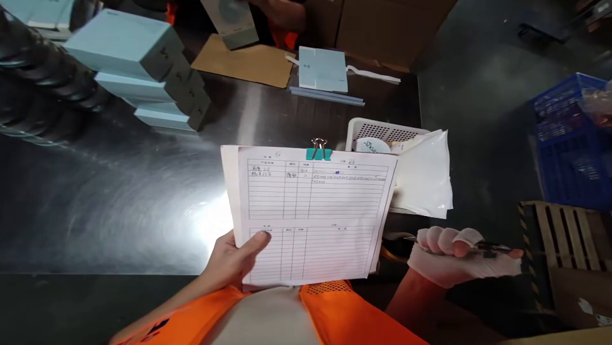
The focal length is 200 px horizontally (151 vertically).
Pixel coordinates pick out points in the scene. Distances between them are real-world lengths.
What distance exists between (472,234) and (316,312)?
0.228 metres

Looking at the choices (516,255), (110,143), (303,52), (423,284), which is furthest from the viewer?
(303,52)

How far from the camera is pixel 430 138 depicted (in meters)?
0.603

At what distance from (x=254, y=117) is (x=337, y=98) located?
2.278m

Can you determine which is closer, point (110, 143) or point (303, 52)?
point (110, 143)

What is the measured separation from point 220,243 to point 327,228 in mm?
157

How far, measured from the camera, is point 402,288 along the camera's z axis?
0.275 metres

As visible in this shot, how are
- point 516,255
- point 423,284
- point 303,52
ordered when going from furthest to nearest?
point 303,52 → point 423,284 → point 516,255

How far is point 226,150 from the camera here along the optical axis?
270 mm

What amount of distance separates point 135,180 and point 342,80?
884mm

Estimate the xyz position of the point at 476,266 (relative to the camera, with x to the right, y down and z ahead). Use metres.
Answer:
(0.199, 0.146, 0.195)

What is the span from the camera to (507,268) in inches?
6.90

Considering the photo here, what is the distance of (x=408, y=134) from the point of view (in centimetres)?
67.5

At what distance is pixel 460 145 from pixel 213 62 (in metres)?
1.988

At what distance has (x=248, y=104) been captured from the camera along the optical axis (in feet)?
8.790

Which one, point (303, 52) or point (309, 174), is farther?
point (303, 52)

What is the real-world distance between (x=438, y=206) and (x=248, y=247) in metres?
0.508

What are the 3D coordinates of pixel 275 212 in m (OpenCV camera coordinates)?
(-0.042, 0.078, 0.298)

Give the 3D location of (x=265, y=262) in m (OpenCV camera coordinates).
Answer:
(-0.062, 0.188, 0.318)

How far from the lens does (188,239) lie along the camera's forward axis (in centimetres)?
63.4

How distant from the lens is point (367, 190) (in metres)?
0.293

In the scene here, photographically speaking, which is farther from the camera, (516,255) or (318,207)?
(318,207)

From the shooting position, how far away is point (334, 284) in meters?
0.326
